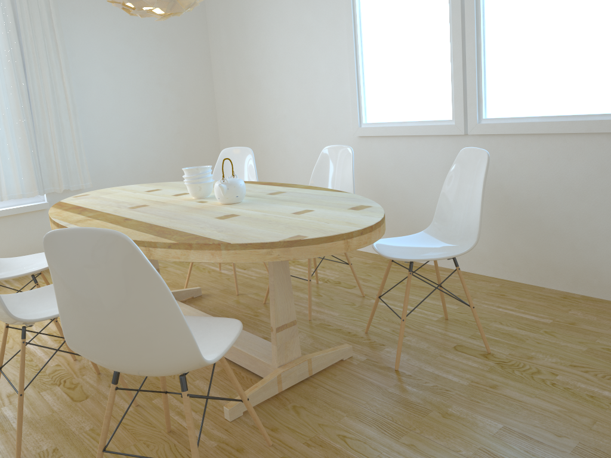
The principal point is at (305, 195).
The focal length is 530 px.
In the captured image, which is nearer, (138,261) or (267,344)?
(138,261)

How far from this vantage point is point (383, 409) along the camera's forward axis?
1.98m

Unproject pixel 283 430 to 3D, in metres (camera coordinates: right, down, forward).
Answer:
(-0.08, 0.85, 1.91)

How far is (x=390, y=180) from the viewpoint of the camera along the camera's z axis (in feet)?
12.4

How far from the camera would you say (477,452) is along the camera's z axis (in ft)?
5.61

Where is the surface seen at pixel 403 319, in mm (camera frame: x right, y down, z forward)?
(422, 538, 2285)

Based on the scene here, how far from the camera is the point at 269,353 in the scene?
7.55 feet

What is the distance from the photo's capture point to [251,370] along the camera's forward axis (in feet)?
7.63

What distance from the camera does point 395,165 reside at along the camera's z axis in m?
3.74

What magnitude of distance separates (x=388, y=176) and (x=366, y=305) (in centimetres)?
112

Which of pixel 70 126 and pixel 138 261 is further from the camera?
pixel 70 126

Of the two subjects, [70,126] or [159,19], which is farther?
[70,126]

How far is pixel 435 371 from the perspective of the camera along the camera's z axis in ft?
7.31

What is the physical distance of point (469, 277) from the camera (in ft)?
11.0

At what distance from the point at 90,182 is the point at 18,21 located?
1.33 m

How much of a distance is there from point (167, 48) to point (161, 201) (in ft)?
8.83

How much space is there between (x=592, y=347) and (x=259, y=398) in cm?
147

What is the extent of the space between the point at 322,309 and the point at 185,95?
2.88m

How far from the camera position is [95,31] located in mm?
4454

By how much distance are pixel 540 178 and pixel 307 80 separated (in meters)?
2.01

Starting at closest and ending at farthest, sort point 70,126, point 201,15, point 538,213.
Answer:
point 538,213 < point 70,126 < point 201,15

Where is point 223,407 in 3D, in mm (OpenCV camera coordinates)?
(-324, 836, 2089)

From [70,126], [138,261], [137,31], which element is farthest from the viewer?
[137,31]
